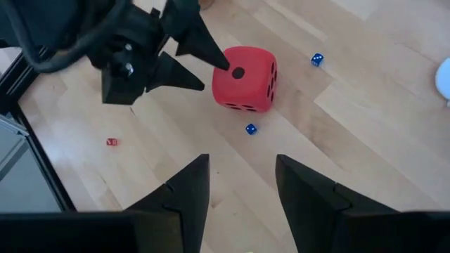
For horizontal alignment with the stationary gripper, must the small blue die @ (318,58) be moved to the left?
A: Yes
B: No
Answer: A: Yes
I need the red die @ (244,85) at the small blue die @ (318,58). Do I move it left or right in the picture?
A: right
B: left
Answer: A: right
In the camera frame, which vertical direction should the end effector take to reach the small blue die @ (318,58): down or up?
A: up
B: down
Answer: A: up
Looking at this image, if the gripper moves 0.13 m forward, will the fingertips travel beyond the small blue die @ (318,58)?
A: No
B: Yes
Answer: A: No
